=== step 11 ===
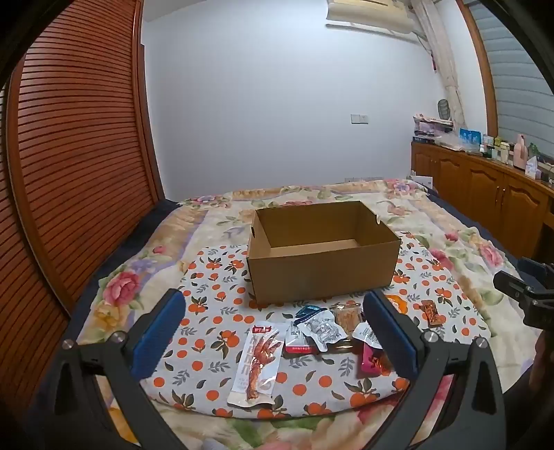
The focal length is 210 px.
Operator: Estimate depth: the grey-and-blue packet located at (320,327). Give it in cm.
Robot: 33.0
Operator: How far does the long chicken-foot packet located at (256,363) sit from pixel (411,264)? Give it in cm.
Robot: 46.1
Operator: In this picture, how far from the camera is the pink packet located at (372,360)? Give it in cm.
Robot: 26.2
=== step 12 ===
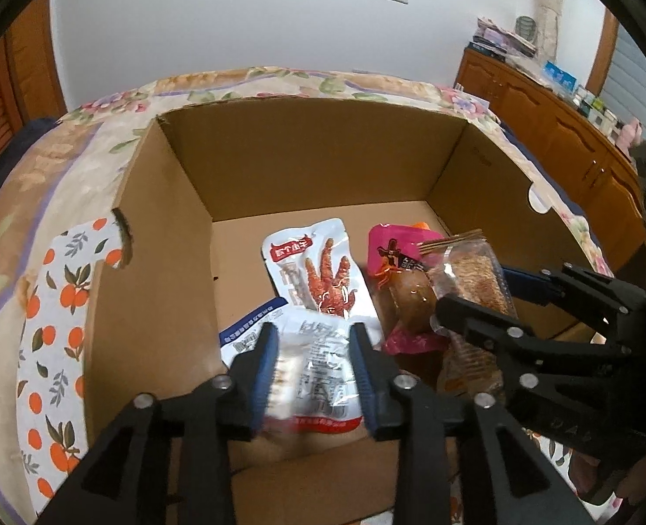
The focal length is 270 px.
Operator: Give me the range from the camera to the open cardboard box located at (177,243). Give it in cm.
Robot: 16.3
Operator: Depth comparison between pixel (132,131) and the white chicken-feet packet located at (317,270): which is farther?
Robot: pixel (132,131)
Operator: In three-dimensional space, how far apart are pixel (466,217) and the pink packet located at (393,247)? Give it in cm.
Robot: 12.2
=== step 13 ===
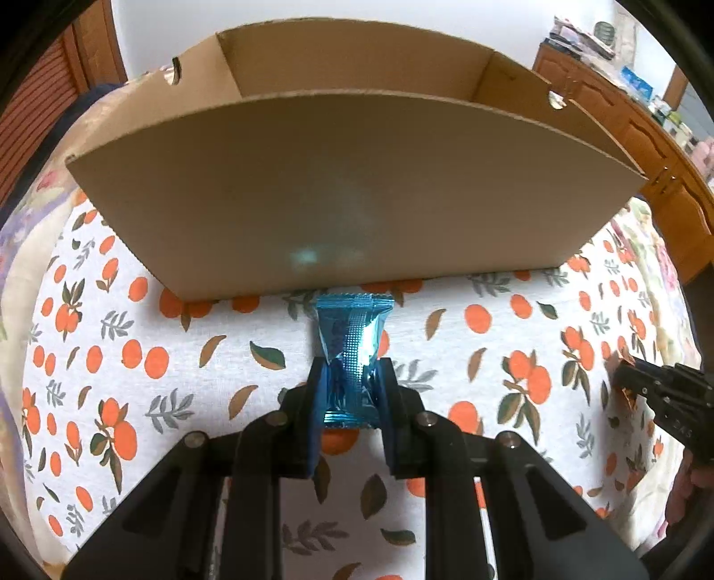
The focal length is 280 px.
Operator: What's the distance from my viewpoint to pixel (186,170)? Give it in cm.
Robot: 6.9
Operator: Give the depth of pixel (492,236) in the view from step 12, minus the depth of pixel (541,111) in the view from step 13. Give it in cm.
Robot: 7.1
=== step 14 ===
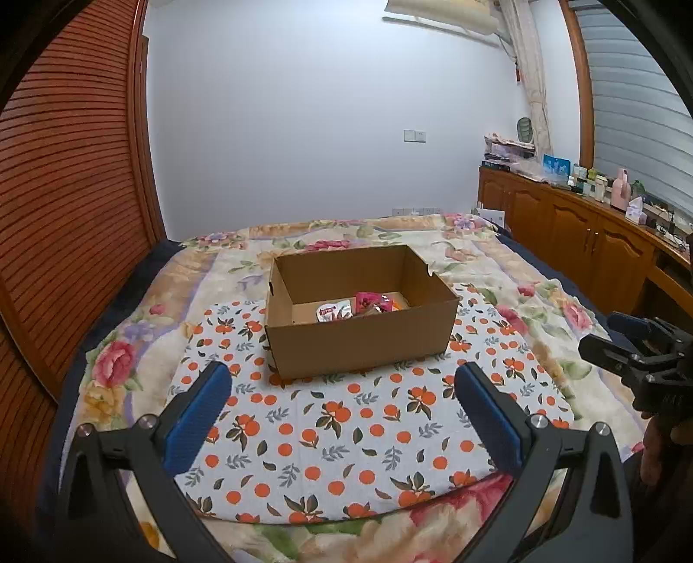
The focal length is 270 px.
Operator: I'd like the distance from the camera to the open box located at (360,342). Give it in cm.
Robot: 40.9
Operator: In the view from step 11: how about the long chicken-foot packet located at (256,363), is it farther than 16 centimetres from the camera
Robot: Yes
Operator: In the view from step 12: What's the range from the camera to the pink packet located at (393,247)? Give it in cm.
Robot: 22.1
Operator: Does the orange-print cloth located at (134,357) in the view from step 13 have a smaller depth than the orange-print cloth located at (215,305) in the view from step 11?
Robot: Yes
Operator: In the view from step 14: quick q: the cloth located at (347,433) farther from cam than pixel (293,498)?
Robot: Yes
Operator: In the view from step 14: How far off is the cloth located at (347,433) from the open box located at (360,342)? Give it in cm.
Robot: 14.2
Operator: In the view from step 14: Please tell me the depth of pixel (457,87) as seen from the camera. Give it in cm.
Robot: 150.0
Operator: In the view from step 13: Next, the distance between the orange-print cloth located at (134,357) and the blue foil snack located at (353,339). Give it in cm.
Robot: 14.9
